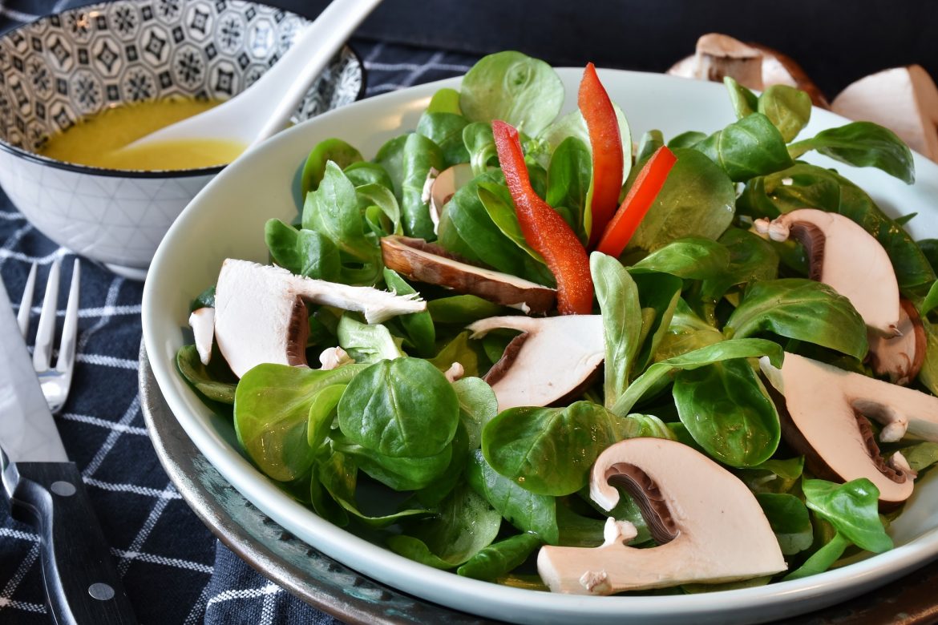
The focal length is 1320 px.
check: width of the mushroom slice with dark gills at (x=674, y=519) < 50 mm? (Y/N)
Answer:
Y
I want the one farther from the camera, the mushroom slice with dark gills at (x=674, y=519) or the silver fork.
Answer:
silver fork
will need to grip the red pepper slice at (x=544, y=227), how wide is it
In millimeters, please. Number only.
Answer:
11
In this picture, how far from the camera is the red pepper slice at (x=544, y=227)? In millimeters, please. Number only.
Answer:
328
